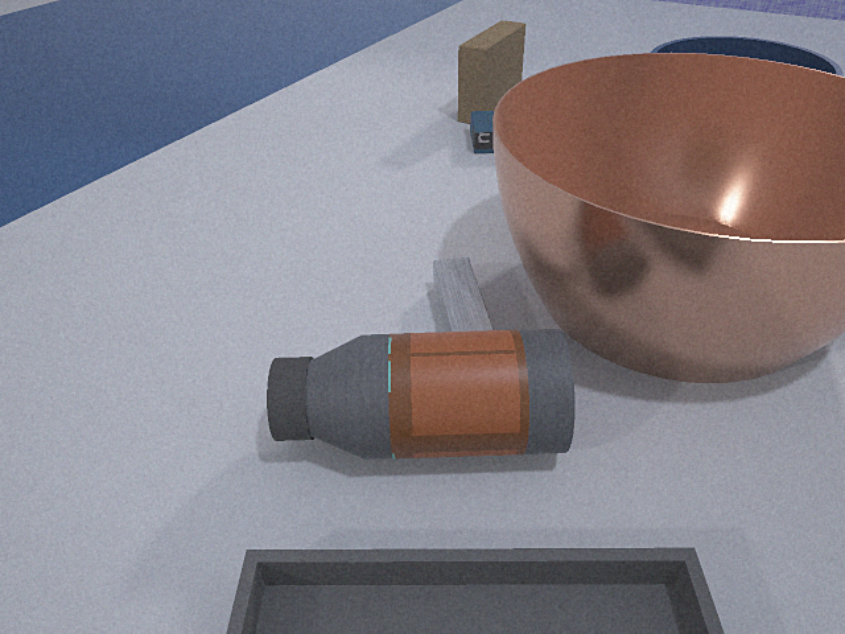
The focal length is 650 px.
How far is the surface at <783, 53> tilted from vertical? 1°
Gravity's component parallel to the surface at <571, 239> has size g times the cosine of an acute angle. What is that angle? 9°
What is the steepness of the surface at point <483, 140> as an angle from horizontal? 90°
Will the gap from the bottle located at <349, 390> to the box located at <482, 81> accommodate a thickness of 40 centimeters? no
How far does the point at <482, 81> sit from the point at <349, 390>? 31 centimeters
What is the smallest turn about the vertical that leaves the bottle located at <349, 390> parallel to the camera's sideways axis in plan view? 1°
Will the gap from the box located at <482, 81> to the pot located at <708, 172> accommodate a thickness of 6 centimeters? yes
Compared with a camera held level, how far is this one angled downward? 39°
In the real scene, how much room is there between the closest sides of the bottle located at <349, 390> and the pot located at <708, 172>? 2 centimeters
